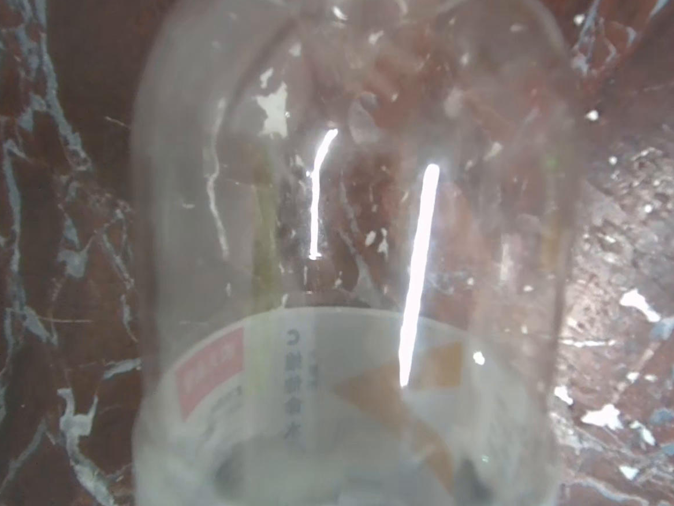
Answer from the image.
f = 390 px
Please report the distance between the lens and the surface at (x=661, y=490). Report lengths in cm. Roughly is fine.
It's roughly 10 cm from the lens.
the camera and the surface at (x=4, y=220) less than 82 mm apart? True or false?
false
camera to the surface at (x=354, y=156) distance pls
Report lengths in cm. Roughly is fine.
9 cm or so.
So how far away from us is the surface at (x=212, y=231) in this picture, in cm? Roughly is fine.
The depth is 10 cm.
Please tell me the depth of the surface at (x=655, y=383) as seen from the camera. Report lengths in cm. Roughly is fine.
9 cm from the camera.
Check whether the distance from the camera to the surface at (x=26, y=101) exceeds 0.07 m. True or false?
true
